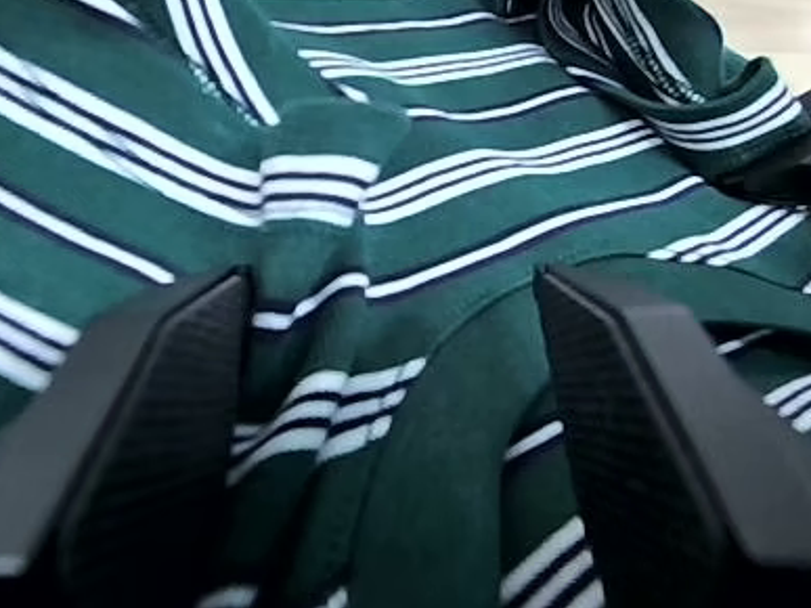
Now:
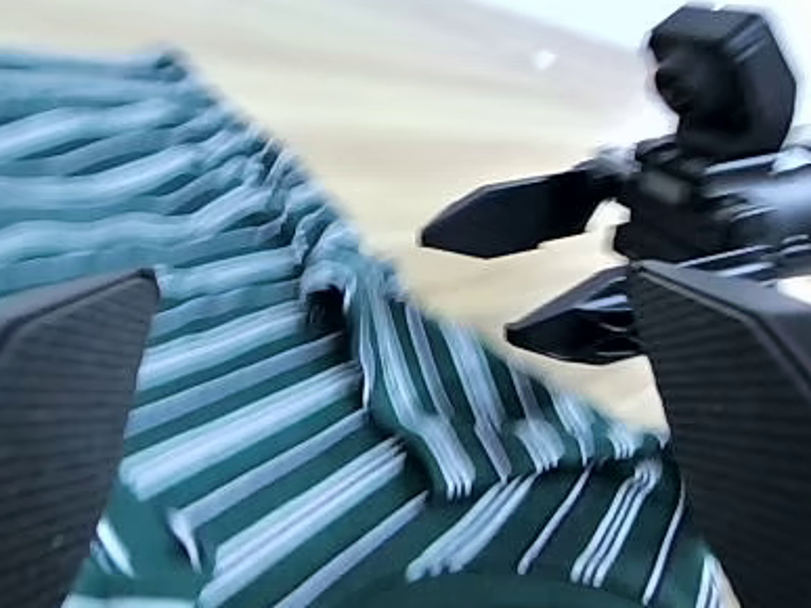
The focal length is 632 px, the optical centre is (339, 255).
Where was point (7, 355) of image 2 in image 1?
on the gripper
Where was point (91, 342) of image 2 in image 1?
on the gripper
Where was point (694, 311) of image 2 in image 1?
on the gripper
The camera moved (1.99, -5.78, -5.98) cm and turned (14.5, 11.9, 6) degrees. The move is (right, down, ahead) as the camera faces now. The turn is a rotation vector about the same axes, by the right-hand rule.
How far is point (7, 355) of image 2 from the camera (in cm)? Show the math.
Match in image 1: it moves with the camera, so can't triangulate
Depth ≈ 6.1 cm
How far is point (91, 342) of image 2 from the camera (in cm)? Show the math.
Match in image 1: it moves with the camera, so can't triangulate
Depth ≈ 7.8 cm
